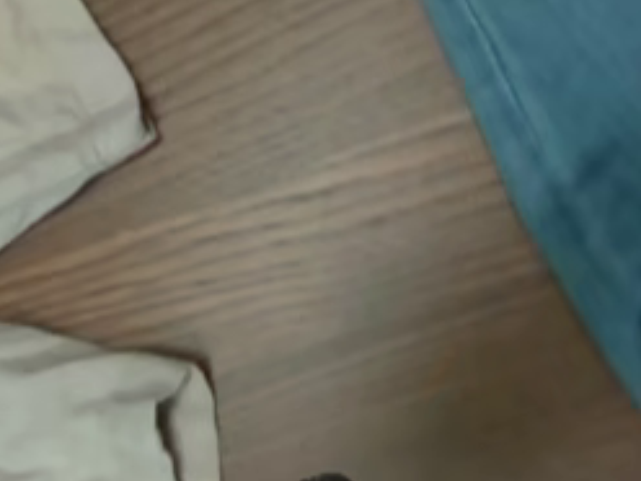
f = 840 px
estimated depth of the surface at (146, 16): 376 mm.
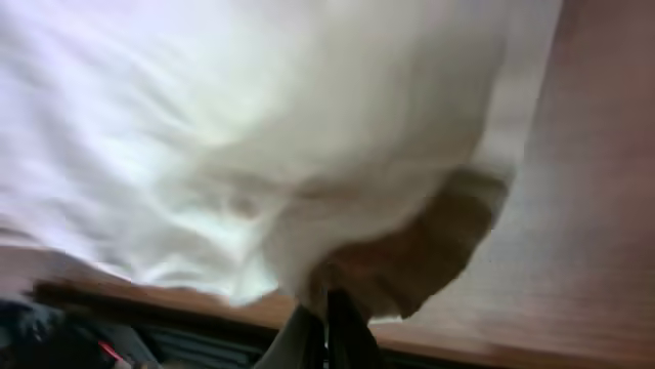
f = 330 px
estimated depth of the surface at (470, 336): 189 mm.
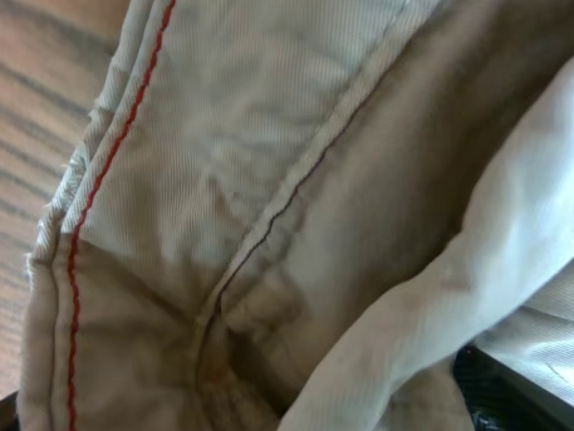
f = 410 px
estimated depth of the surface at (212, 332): 93 mm.
